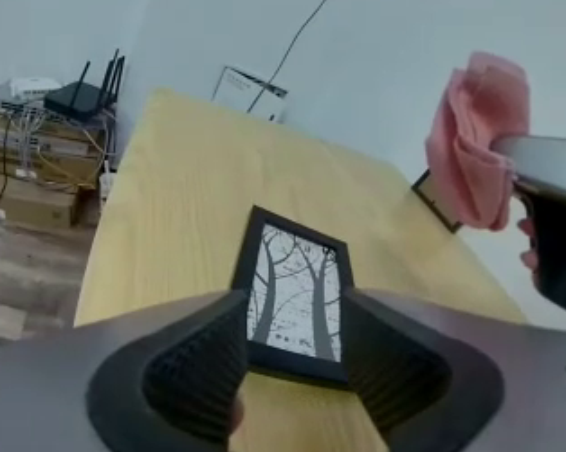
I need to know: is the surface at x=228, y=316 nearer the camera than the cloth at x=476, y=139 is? yep
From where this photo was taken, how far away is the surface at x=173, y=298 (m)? roughly 0.187 meters
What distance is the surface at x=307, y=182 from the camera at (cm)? roughly 39.4 centimeters
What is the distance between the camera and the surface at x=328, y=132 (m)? roughly 0.951 meters
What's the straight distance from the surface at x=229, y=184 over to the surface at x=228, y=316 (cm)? roughly 22.4 centimeters
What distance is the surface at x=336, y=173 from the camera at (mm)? roughly 465 millimeters
